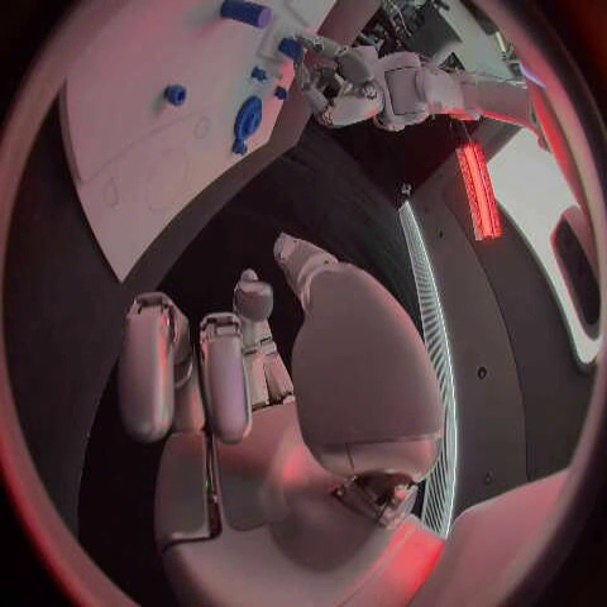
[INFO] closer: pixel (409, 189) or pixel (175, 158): Pixel (175, 158)
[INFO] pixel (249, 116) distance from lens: 18.6 centimeters
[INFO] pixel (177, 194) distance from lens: 16.3 centimeters
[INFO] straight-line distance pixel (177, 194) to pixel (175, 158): 4.4 centimeters
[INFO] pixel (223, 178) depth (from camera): 27.3 centimeters
